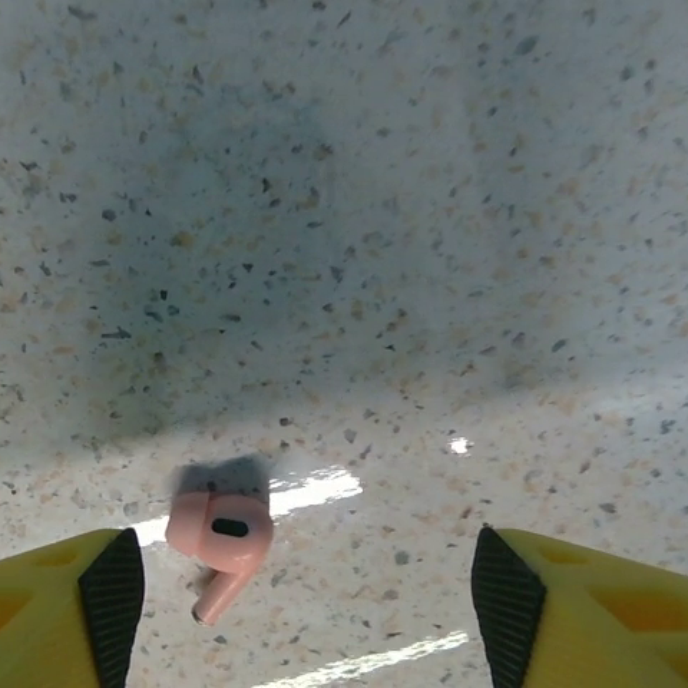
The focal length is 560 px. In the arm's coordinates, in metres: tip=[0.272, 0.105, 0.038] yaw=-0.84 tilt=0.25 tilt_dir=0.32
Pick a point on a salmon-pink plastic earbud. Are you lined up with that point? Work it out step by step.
Salmon-pink plastic earbud: pixel (218, 529)
Spot straight below the gripper: (293, 480)
Offset right in the picture ≈ -0.016 m
Offset up in the picture ≈ -0.004 m
Picture right, in the arm's axes = (cos(yaw), sin(yaw)) = (cos(-0.84), sin(-0.84)) = (0.667, -0.745)
Picture up, in the arm's axes = (-sin(yaw), cos(yaw)) = (0.745, 0.667)
Move = offset right × picture right + offset up × picture up = -0.016 × (0.667, -0.745) + (-0.004) × (0.745, 0.667) = (-0.014, 0.009) m
Target = tip + move = (0.272, 0.105) + (-0.014, 0.009) = (0.258, 0.114) m
Length of the move = √((-0.014)² + 0.009²) = 0.017 m
Lined up (within 0.02 m)? 0.017 < 0.02, so yes
